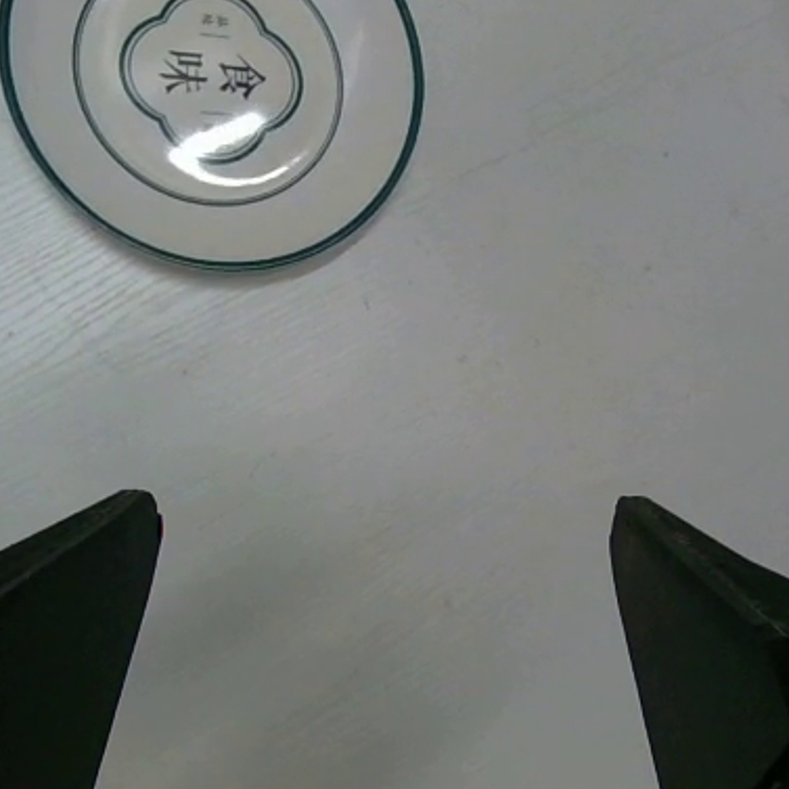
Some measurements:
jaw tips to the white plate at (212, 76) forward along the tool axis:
270 millimetres.
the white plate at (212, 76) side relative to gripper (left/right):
Left.
